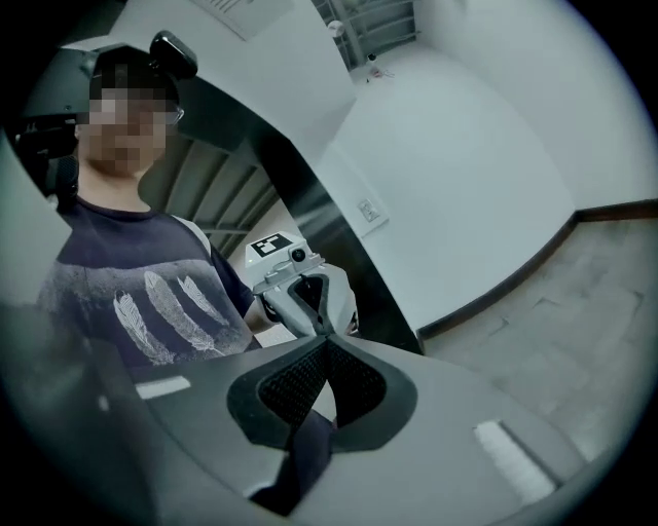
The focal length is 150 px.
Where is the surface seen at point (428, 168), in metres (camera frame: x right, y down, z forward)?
(0.963, -0.876, 1.229)

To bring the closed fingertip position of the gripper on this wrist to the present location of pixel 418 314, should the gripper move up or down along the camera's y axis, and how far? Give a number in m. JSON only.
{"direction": "down", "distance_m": 0.525}

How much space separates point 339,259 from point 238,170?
1.857 m

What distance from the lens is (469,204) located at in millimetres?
1126

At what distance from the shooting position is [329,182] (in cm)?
162.0

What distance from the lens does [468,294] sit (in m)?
1.228

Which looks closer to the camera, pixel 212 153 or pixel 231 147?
pixel 231 147

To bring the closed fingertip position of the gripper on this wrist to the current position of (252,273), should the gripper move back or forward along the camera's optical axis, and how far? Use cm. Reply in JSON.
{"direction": "forward", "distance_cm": 7.9}

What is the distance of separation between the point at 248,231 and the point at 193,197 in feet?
4.526

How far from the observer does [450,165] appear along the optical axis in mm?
1137

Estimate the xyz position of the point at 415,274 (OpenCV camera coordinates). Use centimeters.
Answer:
(86.2, 15.0, 141.5)

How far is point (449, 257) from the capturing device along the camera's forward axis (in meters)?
1.267

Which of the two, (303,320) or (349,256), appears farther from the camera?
(349,256)

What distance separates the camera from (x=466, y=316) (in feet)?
4.040

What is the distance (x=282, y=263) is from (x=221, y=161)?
2242mm

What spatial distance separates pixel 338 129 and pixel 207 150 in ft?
5.071

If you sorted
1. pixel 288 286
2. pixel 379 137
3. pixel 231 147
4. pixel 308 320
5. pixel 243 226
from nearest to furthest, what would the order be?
1. pixel 308 320
2. pixel 288 286
3. pixel 231 147
4. pixel 379 137
5. pixel 243 226

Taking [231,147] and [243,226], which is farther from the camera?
[243,226]

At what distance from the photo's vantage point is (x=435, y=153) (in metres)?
1.175

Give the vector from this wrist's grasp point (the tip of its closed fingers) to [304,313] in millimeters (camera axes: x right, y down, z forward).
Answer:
(-12, -9, 16)

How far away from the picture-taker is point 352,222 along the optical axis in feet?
5.196

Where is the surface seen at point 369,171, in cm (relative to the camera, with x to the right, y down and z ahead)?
(42.5, -91.3, 145.1)

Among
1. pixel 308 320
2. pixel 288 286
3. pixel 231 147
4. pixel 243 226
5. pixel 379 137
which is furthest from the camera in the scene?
pixel 243 226

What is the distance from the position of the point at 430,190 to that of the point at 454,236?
0.496 metres

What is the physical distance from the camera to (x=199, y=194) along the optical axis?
1716 mm

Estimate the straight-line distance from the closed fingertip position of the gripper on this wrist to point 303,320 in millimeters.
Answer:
17

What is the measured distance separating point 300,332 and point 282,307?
0.121 feet
